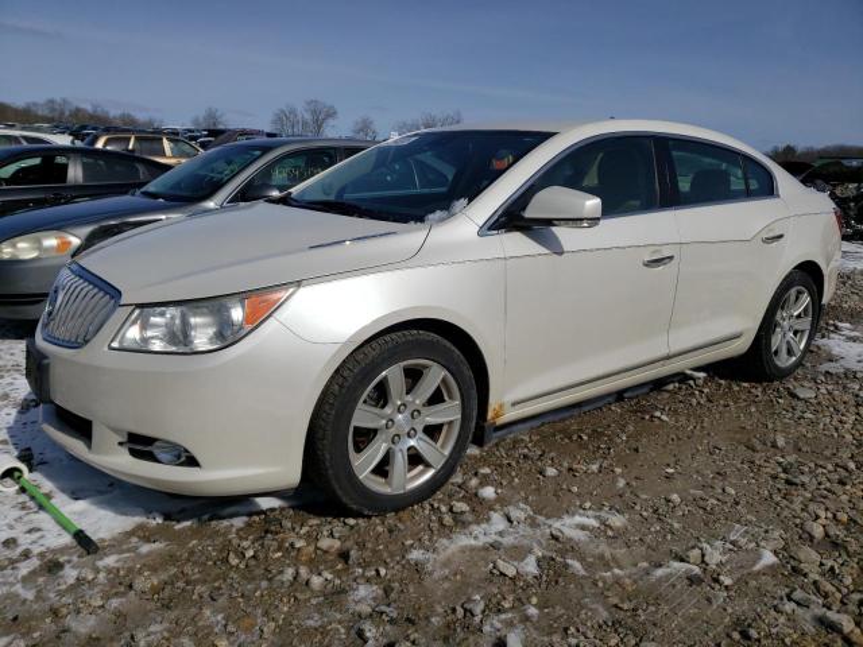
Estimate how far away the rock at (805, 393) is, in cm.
440.2
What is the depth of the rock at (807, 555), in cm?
264.6
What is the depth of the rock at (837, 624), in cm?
225.6
